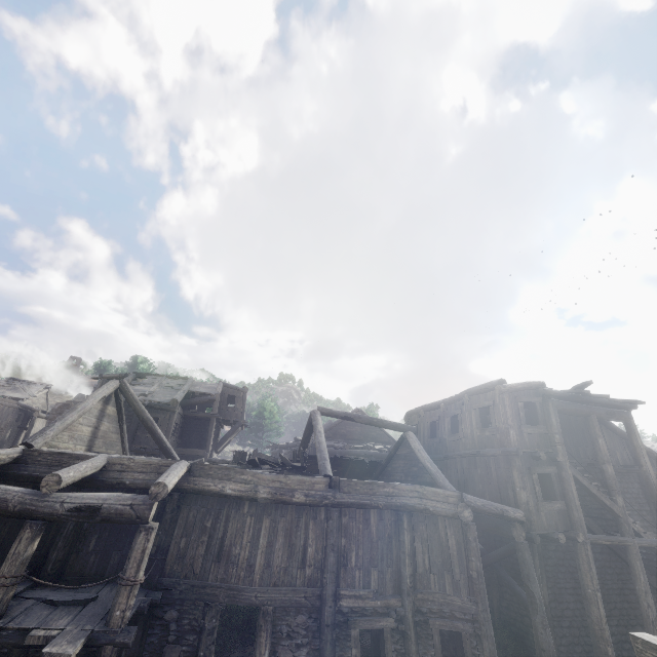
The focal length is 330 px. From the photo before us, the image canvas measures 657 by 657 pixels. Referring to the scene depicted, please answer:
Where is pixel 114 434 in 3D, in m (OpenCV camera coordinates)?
(-10.22, 5.07, 15.68)

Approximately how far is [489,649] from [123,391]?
1629cm

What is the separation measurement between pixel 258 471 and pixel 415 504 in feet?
17.4

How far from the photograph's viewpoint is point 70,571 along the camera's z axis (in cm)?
842

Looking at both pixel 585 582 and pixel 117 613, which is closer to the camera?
pixel 117 613

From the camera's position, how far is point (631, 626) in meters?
13.6

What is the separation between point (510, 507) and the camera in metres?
11.7

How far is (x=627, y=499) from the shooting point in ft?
52.5

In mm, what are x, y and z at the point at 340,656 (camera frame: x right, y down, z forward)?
(318, 8838, 8852)

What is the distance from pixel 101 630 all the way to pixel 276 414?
133 ft

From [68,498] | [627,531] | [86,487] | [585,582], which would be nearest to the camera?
[68,498]

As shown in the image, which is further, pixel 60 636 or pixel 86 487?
pixel 86 487

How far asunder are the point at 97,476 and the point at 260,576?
5404 mm

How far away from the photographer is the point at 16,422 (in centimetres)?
3891

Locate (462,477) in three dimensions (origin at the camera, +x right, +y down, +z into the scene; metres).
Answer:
(6.34, 7.07, 15.55)

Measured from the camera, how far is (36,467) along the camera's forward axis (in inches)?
360

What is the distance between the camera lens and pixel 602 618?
11047mm

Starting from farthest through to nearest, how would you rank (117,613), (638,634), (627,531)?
(627,531) > (117,613) > (638,634)

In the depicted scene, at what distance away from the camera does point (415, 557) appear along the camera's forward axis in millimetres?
10312

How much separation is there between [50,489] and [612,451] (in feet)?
75.6

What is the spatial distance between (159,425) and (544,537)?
72.1 feet

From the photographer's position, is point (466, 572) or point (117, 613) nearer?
point (117, 613)

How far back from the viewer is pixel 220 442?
27203mm
